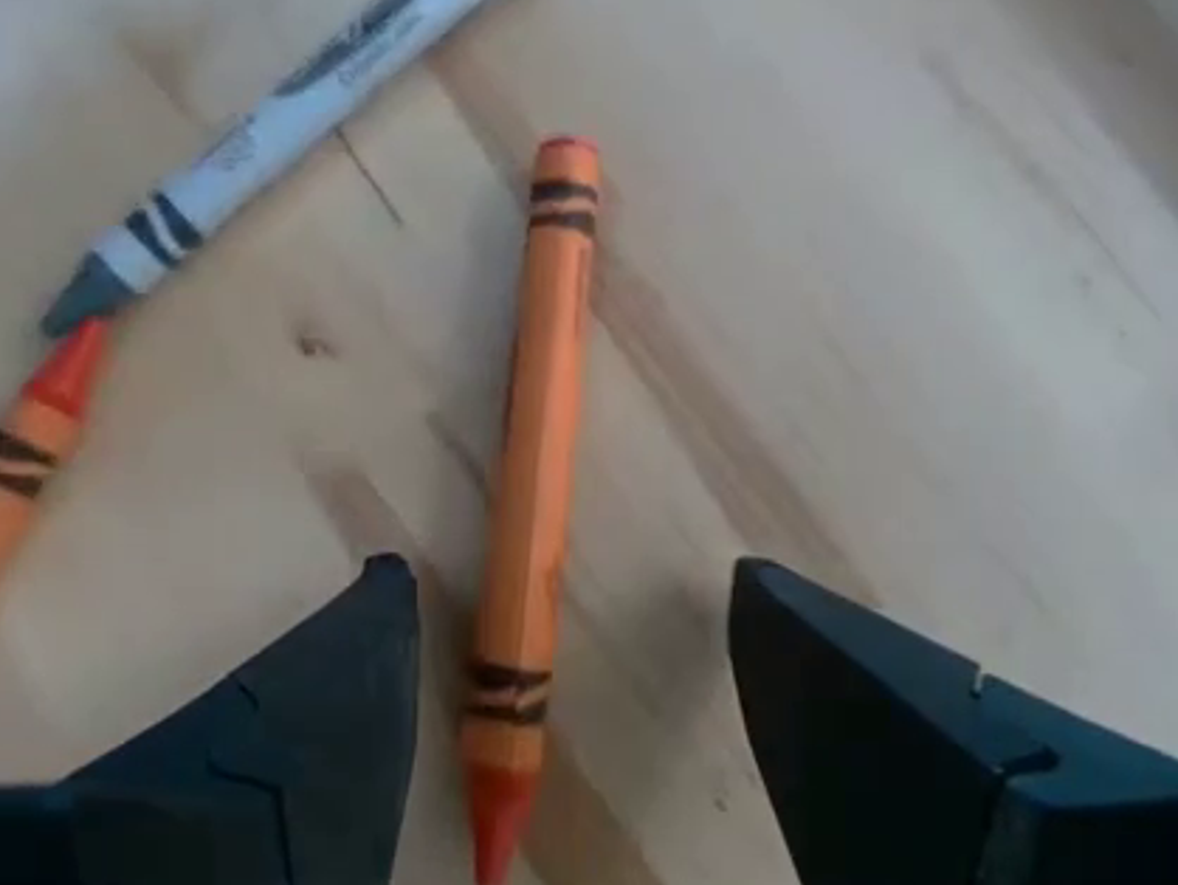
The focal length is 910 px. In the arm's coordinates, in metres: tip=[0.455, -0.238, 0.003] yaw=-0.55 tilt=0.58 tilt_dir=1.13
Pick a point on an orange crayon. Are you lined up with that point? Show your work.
Orange crayon: pixel (522, 469)
Spot straight below the gripper: (591, 597)
Error right in the image ≈ -0.008 m
Error up in the image ≈ 0.015 m
Image right, in the arm's axes = (cos(yaw), sin(yaw)) = (cos(-0.55), sin(-0.55)) = (0.853, -0.523)
Image up, in the arm's axes = (-sin(yaw), cos(yaw)) = (0.523, 0.853)
Move = error right × image right + error up × image up = -0.008 × (0.853, -0.523) + 0.015 × (0.523, 0.853) = (0.001, 0.017) m
Goal = tip + move = (0.455, -0.238) + (0.001, 0.017) = (0.456, -0.221) m
Length of the move = √(0.001² + 0.017²) = 0.017 m
Lined up (within 0.02 m)? 0.017 < 0.02, so yes
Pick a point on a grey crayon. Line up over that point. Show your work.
Grey crayon: pixel (300, 111)
Spot straight below the gripper: (591, 597)
Error right in the image ≈ -0.037 m
Error up in the image ≈ 0.065 m
Image right, in the arm's axes = (cos(yaw), sin(yaw)) = (cos(-0.55), sin(-0.55)) = (0.853, -0.523)
Image up, in the arm's axes = (-sin(yaw), cos(yaw)) = (0.523, 0.853)
Move = error right × image right + error up × image up = -0.037 × (0.853, -0.523) + 0.065 × (0.523, 0.853) = (0.002, 0.075) m
Goal = tip + move = (0.455, -0.238) + (0.002, 0.075) = (0.457, -0.163) m
Length of the move = √(0.002² + 0.075²) = 0.075 m
Lined up before moving (within 0.02 m)? 0.075 ≥ 0.02, so no
